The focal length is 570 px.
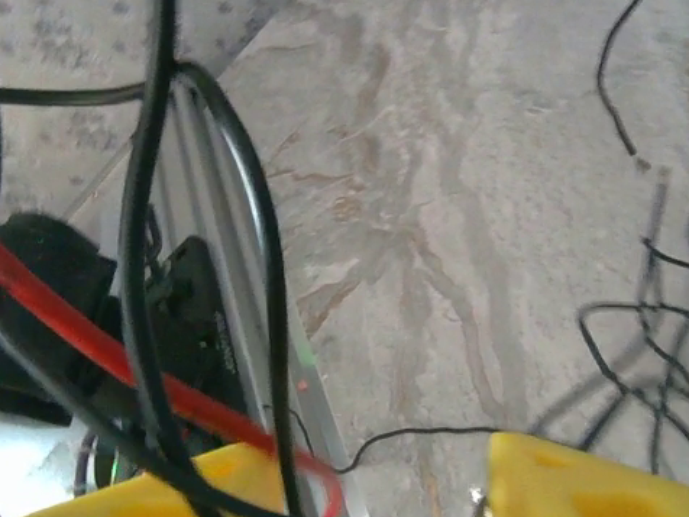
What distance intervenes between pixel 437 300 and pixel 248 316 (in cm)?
14.0

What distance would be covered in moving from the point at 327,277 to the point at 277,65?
204mm

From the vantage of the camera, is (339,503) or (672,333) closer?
(672,333)

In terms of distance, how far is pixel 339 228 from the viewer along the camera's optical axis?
311 millimetres

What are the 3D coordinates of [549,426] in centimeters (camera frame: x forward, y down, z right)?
(19.7, 6.0, 7.3)

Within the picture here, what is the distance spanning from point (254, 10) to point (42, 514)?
517 millimetres

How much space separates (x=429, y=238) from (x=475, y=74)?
0.302 ft

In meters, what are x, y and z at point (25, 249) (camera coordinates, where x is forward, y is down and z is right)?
(0.248, -0.004, -0.136)

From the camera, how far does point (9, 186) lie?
56.4 cm

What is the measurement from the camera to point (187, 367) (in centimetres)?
31.0

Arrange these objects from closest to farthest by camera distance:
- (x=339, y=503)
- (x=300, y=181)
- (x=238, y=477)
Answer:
(x=238, y=477), (x=339, y=503), (x=300, y=181)

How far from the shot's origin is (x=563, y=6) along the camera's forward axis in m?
0.265

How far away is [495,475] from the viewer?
0.086m

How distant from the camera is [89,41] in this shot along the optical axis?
1.620ft

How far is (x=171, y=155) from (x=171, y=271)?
0.138 metres

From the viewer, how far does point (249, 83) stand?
0.445m

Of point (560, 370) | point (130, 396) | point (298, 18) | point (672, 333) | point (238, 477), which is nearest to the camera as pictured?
point (238, 477)

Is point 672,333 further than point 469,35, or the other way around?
point 469,35

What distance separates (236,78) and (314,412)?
30.0 centimetres

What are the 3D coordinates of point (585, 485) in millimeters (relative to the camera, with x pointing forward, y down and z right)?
(71, 29, 31)

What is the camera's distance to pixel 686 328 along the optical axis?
179 mm

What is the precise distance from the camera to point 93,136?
1.821 feet

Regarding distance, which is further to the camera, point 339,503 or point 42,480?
point 42,480
